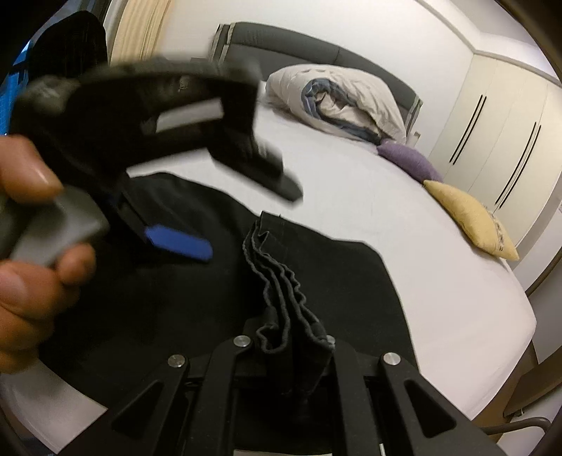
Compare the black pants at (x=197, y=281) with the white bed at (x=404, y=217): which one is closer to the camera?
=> It's the black pants.
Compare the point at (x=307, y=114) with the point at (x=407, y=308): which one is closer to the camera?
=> It's the point at (x=407, y=308).
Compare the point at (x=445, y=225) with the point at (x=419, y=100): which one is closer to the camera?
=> It's the point at (x=445, y=225).
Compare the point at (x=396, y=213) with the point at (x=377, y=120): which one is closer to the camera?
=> It's the point at (x=396, y=213).
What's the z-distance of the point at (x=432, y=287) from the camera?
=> Roughly 0.288 m from the viewpoint.
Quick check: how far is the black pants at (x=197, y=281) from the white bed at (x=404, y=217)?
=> Around 0.476 m.
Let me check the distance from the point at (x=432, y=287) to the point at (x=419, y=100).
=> Around 2.323 m, point to point.
